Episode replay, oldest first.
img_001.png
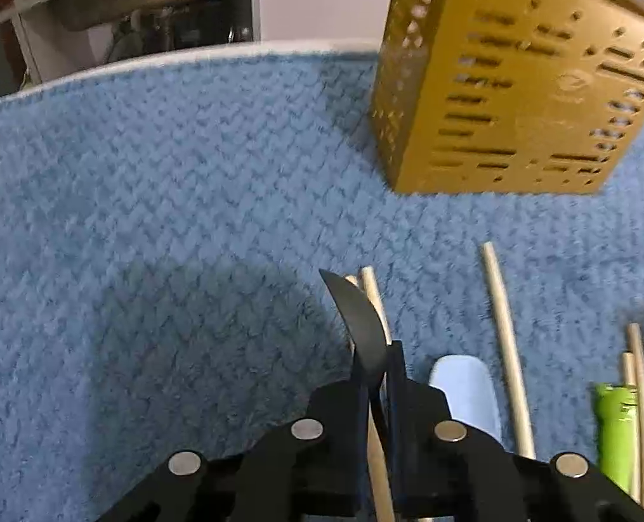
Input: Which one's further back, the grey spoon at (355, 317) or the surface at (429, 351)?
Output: The surface at (429, 351).
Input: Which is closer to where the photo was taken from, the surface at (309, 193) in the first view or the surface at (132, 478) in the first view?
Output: The surface at (132, 478) in the first view.
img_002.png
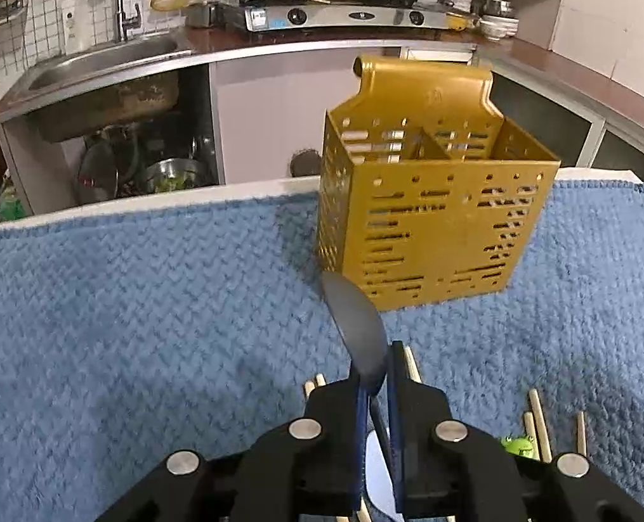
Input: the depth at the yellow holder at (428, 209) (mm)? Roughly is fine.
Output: About 232mm.
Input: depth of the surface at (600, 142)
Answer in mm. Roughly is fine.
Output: About 869mm.
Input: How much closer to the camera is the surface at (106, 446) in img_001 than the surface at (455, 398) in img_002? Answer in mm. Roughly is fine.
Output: 108mm.
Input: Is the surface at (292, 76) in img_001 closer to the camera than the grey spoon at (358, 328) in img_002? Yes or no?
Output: No.
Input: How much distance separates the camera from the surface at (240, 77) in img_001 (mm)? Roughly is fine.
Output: About 269mm.
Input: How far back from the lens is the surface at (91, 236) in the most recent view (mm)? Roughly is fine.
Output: About 341mm.
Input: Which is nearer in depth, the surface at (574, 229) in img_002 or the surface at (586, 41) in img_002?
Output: The surface at (574, 229) in img_002.
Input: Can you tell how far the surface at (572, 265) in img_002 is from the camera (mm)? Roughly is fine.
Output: About 341mm.
